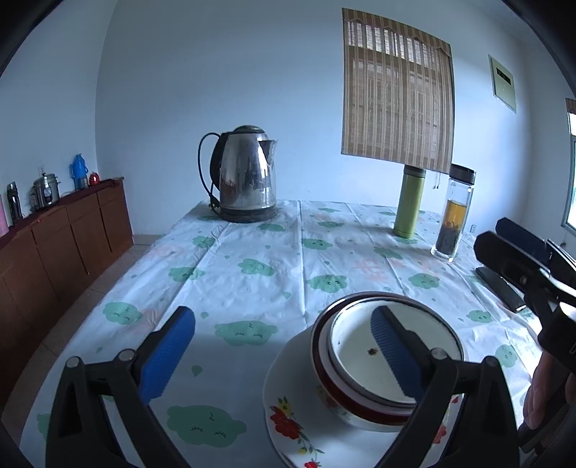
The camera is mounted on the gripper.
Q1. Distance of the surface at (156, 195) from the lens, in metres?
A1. 1.882 metres

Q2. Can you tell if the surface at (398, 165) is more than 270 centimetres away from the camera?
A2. Nope

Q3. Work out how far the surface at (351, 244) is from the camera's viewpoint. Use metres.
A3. 0.460 metres

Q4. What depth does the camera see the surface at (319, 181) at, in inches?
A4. 70.3 inches

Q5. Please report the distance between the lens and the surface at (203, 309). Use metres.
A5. 0.275 metres

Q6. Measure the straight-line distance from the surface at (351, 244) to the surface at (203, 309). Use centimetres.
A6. 32.8 centimetres

